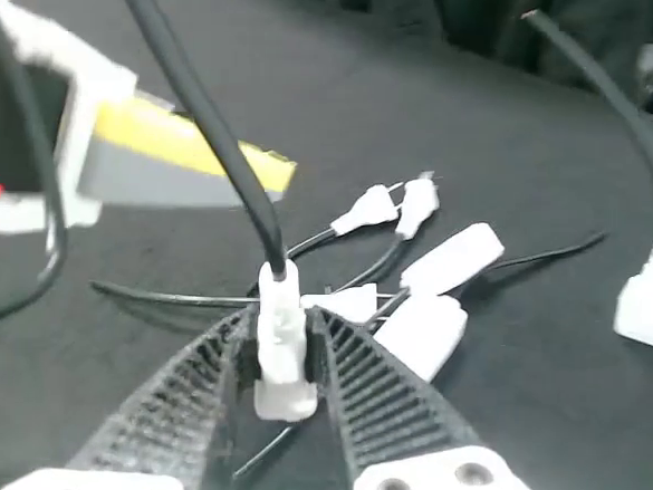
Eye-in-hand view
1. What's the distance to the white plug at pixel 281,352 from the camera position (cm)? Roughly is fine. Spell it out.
Twelve centimetres.
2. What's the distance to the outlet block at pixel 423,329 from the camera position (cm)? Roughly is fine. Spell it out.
Twenty-four centimetres.
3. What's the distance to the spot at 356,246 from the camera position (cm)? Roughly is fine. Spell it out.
Thirty centimetres.
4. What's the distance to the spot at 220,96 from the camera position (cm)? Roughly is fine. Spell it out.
Thirty-nine centimetres.
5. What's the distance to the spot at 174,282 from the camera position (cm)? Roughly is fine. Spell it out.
Twenty-eight centimetres.
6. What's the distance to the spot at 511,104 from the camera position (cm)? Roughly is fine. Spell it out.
Thirty-nine centimetres.
